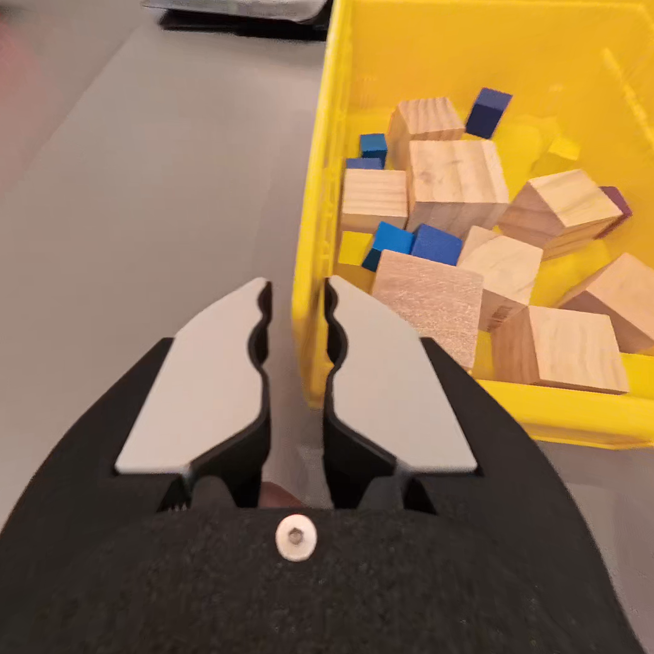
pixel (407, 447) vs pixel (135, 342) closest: Pixel (407, 447)
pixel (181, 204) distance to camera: 24.7 cm
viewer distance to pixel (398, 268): 16.9 cm
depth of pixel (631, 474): 18.7 cm
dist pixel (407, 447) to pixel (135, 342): 19.1 cm
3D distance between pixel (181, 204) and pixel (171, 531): 25.2 cm
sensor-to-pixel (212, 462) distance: 6.4 cm
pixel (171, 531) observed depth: 5.0 cm
